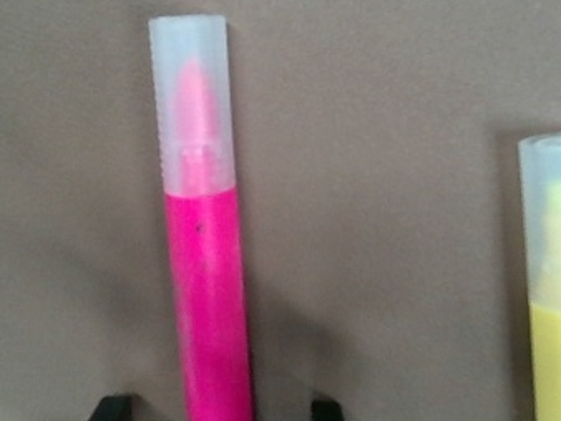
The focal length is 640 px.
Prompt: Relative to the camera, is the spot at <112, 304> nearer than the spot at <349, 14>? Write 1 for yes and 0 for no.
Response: 0

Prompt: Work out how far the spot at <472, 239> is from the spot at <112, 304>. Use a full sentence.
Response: A straight line from the spot at <472, 239> to the spot at <112, 304> would be 83 millimetres long.

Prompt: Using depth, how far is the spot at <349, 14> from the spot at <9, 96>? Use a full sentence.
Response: The spot at <9, 96> lies at a distance from the spot at <349, 14> of about 75 millimetres.

